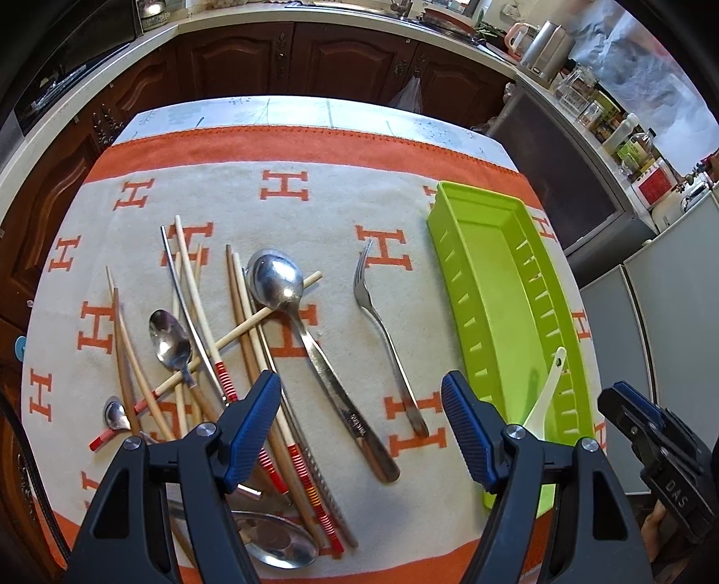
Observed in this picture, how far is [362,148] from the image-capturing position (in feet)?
0.96

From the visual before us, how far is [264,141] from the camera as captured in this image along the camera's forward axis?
0.27 metres

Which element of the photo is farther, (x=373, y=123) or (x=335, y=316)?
(x=373, y=123)

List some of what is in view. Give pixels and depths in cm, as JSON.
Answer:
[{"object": "fork", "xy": [382, 327], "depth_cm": 20.9}, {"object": "worktop", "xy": [314, 112], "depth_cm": 31.6}, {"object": "orange-bordered cloth", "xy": [314, 197], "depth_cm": 24.6}]

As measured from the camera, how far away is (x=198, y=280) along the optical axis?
0.626 feet

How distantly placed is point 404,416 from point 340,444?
0.165ft

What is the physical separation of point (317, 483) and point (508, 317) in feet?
0.72

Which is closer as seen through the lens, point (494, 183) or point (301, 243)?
point (301, 243)

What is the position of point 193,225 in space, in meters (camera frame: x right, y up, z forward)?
(-0.147, 0.071, 0.207)

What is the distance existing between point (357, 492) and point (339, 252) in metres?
0.19

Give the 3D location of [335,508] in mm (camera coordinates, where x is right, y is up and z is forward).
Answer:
(-15, -136, 148)

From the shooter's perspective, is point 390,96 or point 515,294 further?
point 390,96

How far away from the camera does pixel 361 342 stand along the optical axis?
202mm

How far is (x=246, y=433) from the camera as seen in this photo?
0.08 m

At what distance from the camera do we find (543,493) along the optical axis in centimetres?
16.7

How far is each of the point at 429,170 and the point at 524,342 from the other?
0.23 meters

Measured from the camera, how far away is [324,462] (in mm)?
163

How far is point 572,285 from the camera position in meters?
0.29
